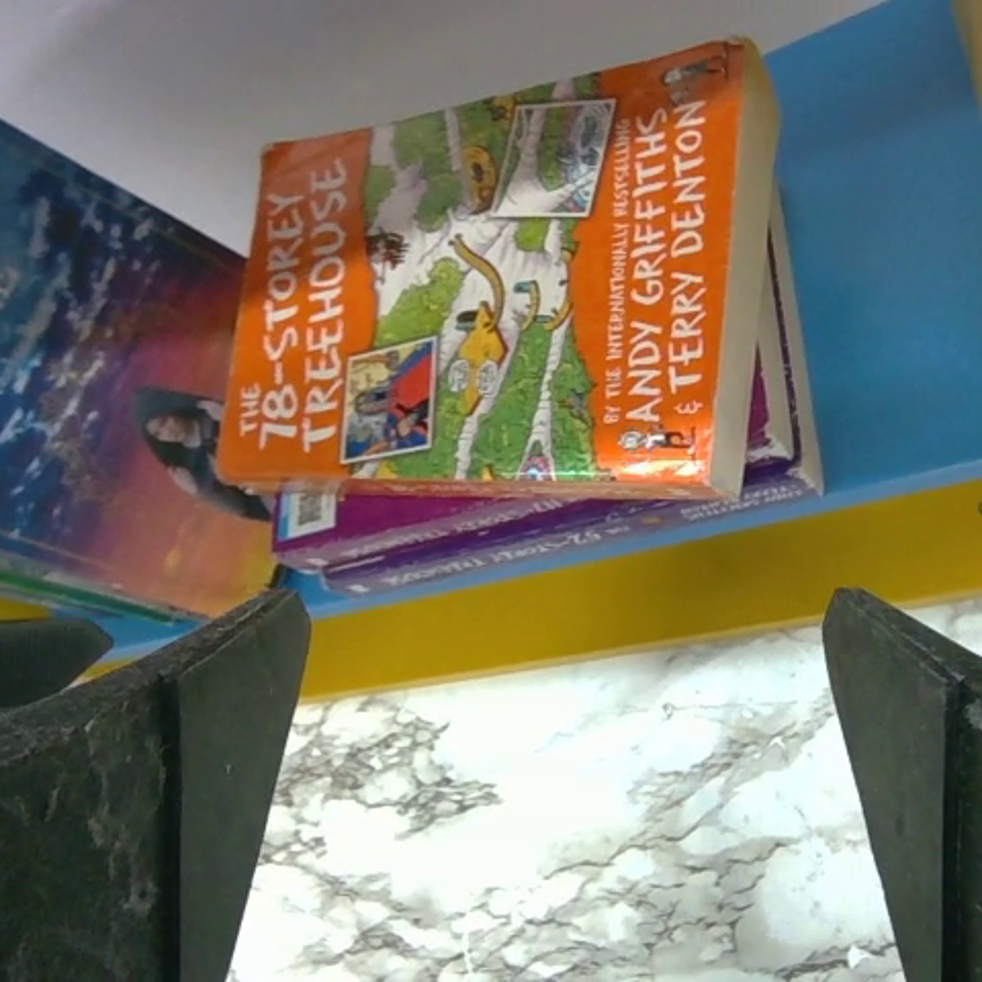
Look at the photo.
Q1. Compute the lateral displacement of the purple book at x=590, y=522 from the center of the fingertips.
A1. right by 0.005 meters

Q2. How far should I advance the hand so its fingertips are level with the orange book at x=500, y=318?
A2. approx. 0.138 meters

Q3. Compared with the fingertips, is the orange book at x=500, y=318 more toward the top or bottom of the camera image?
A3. top

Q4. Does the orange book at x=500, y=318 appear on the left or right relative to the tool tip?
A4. left

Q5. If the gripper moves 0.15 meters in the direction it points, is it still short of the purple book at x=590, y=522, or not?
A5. nope

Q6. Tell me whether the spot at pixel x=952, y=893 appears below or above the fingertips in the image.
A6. below

